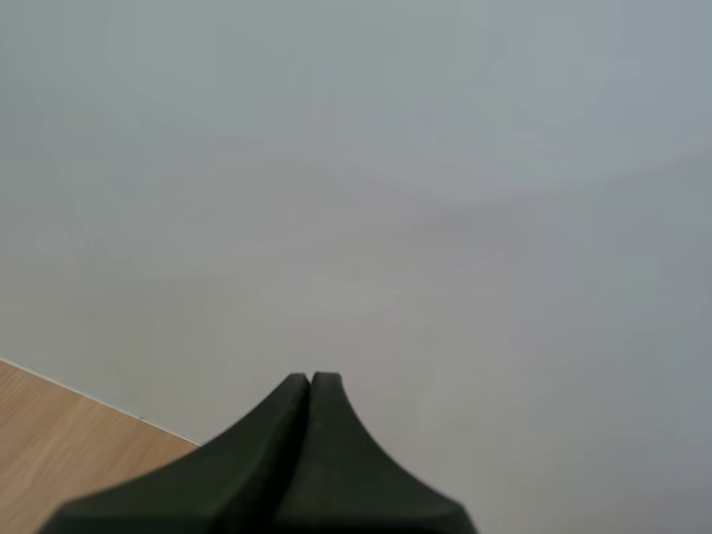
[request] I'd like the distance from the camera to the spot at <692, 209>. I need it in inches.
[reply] 7.4
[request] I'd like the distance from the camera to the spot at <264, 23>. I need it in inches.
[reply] 7.6
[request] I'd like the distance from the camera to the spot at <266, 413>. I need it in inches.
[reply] 3.6
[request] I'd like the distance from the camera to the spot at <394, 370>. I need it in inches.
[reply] 11.6
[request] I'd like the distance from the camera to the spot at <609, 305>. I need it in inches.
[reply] 8.8
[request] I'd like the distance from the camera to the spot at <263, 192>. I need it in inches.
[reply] 9.6
